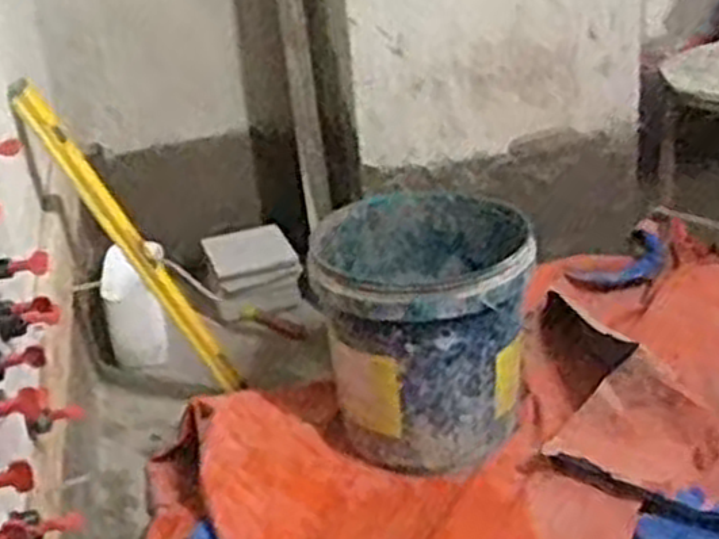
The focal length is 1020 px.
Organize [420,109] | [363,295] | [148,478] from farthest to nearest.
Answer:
1. [420,109]
2. [148,478]
3. [363,295]

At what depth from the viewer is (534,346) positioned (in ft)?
5.242

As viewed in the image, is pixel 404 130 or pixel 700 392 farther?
pixel 404 130

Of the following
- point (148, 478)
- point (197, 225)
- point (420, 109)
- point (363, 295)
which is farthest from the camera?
point (197, 225)

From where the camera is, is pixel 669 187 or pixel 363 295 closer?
pixel 363 295

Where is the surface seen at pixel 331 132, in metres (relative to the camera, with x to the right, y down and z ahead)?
(-0.052, -0.253, 1.870)

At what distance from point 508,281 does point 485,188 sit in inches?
20.01

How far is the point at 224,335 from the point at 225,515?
51.7cm

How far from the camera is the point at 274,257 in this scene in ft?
6.482

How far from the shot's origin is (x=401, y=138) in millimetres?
1725

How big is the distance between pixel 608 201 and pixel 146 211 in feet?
2.891

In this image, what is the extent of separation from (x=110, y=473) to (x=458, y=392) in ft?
1.772

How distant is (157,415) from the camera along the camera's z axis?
165.6 cm

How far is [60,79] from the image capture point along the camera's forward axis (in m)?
1.859

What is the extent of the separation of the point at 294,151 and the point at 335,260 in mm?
496

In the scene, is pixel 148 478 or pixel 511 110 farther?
pixel 511 110

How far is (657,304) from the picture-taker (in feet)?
5.736

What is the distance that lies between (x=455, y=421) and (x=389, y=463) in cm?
14.3

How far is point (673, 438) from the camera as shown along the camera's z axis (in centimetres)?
138.7

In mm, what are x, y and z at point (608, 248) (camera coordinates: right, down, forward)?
(463, -39, 1869)

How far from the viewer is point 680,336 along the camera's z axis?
1677 millimetres

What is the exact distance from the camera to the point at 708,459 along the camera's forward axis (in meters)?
1.360

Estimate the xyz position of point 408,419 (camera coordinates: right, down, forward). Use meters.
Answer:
(0.068, 0.207, 1.404)
